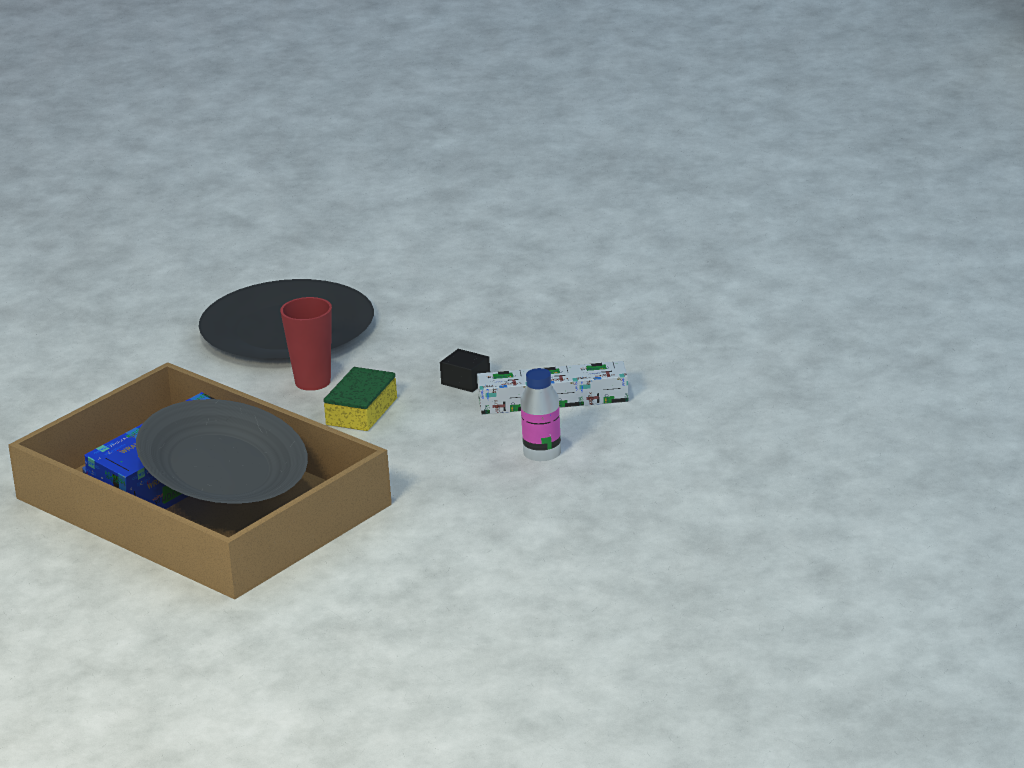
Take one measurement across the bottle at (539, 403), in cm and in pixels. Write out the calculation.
Real span ≈ 11.5 cm
Edges: (538, 368), (542, 460)
Span in pixels = √((542 - 538)² + (460 - 368)²) = 92 px
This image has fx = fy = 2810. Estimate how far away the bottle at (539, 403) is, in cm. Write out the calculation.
Depth = focal length × real span / span in pixels = 2810 × 11.5 / 92 = 351.2 cm
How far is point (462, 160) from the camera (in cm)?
423.3
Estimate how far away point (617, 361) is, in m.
3.558
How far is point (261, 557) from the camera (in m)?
3.189
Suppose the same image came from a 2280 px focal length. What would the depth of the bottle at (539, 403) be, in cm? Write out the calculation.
Depth = focal length × real span / span in pixels = 2280 × 11.5 / 92 = 285.0 cm
